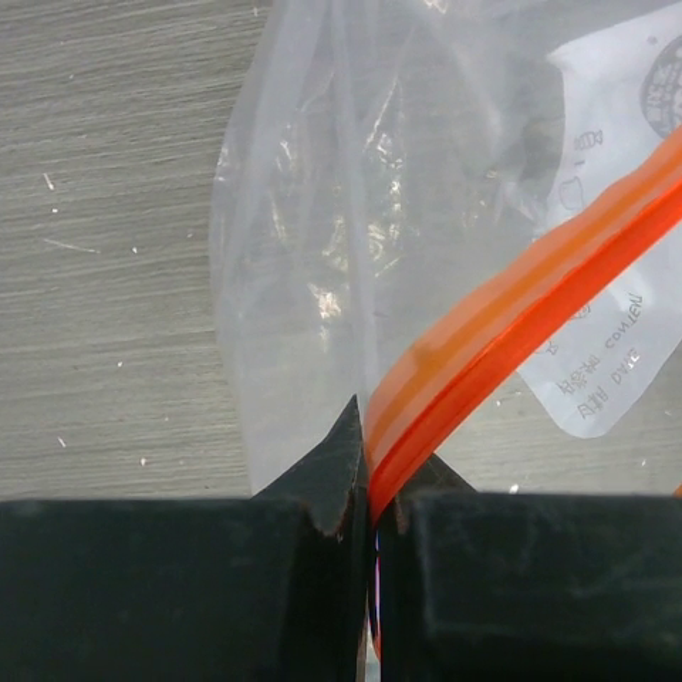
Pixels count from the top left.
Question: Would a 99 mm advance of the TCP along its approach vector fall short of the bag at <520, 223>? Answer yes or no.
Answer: yes

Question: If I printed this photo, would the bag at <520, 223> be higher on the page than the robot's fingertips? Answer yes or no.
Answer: Yes.

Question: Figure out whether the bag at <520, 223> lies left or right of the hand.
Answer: Easy: right.

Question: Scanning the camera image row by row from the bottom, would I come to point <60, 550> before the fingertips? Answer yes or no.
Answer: Yes.

